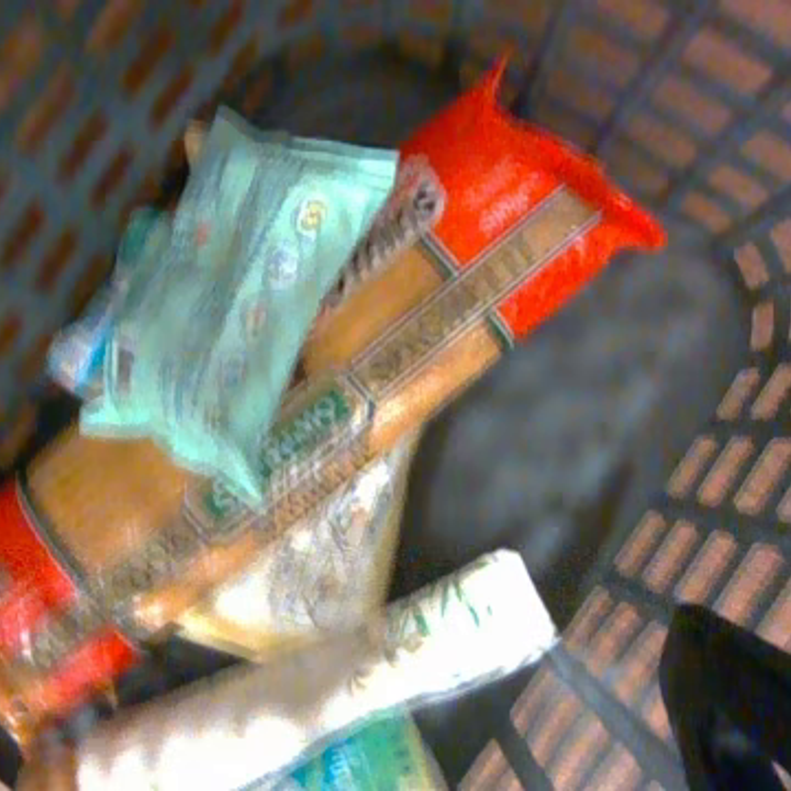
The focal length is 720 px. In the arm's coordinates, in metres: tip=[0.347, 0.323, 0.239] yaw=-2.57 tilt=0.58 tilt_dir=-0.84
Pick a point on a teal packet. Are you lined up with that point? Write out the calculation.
Teal packet: at (284, 196)
Spot straight below the gripper: (364, 539)
Error right in the image ≈ -0.022 m
Error up in the image ≈ 0.112 m
Image right, in the arm's axes = (cos(yaw), sin(yaw)) = (cos(-2.57), sin(-2.57)) = (-0.841, -0.541)
Image up, in the arm's axes = (-sin(yaw), cos(yaw)) = (0.541, -0.841)
Move = error right × image right + error up × image up = -0.022 × (-0.841, -0.541) + 0.112 × (0.541, -0.841) = (0.079, -0.082) m
Target = tip + move = (0.347, 0.323) + (0.079, -0.082) = (0.426, 0.241) m
Length of the move = √(0.079² + (-0.082)²) = 0.114 m
Lined up (within 0.02 m)? 0.114 ≥ 0.02, so no
